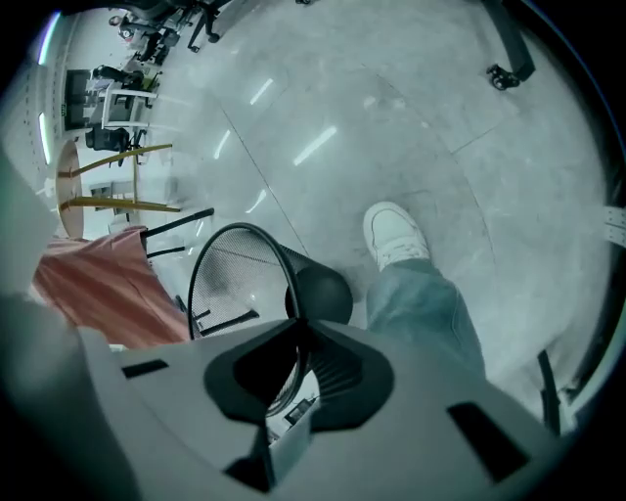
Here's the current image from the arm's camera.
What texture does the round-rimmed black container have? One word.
Mesh
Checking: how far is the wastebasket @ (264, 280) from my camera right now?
Approx. 0.52 meters.
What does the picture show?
A fisheye view from a gripper looking down at a shiny grey floor, with a black basket, a pinkish cloth, a person's foot in a white shoe, and furniture in the background.
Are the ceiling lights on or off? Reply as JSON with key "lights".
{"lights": "on"}
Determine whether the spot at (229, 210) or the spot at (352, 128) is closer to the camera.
The spot at (352, 128).
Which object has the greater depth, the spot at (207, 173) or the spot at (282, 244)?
The spot at (207, 173).
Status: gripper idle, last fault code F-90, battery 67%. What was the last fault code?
F-90
